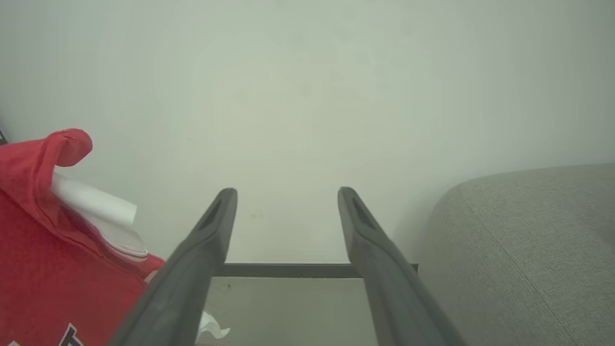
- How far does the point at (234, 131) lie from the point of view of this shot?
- 0.540 m
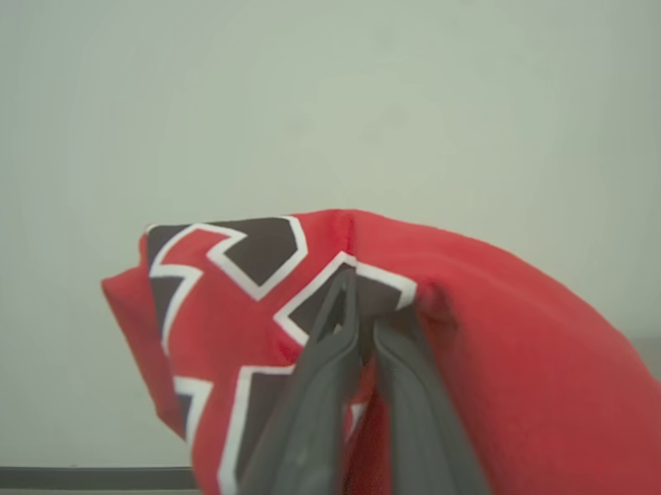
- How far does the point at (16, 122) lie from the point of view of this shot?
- 0.545 m
